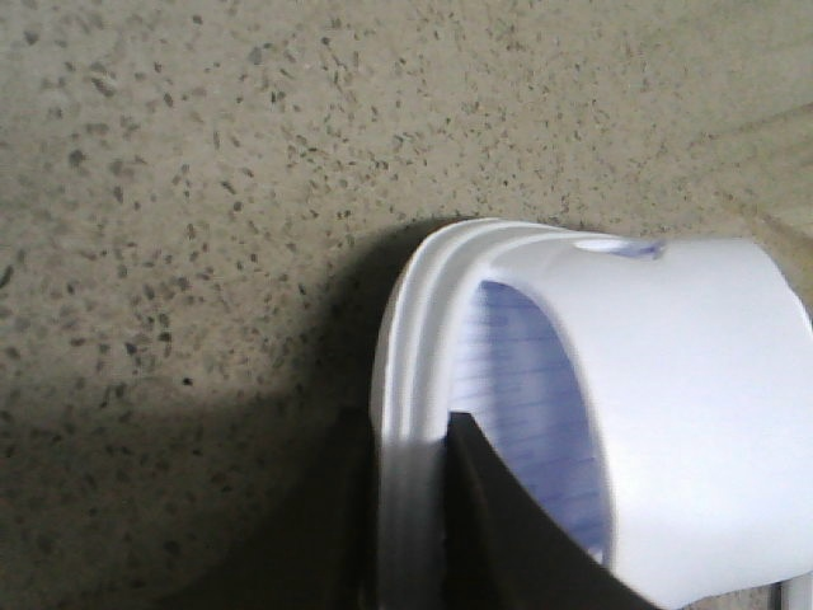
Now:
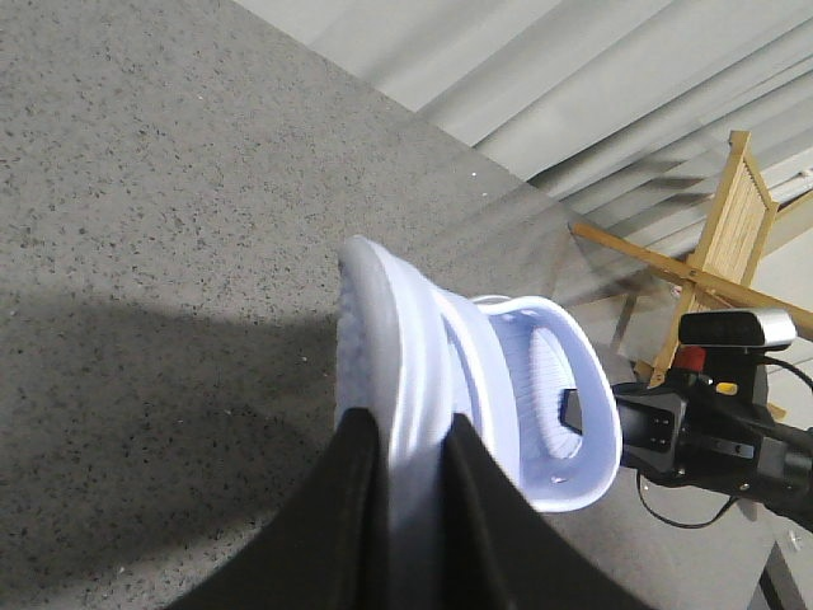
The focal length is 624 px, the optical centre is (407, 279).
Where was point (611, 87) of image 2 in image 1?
out of view
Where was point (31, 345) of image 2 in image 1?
[514, 177]
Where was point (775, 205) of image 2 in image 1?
out of view
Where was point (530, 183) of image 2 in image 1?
out of view
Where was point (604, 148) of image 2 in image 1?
out of view
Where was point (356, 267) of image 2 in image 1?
moved
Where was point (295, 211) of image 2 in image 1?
[719, 63]
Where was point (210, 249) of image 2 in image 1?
[652, 94]
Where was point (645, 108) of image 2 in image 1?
out of view
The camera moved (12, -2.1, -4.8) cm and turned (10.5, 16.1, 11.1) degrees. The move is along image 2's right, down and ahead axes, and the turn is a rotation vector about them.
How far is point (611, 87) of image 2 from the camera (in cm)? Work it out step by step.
Same point in image 1: out of view, so can't triangulate
Depth by eye ≈ 75.3 cm
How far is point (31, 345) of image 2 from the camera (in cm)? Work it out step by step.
Same point in image 1: (514, 177)
Lens distortion: small
Without the rotation = (514, 177) rotated by (-10.5, -16.1, -11.1) degrees = (327, 291)
Disparity in x = 327 - 31 = 296 px
Pixels from centre = 327 - 407 = -80 px
Depth = (focal length * move right - pixels from centre * move ahead) / disparity = (624 * 12 - (-80) * (-4.8)) / 296 = (7488 - 384) / 296 = 7104 / 296 = 24.0 cm
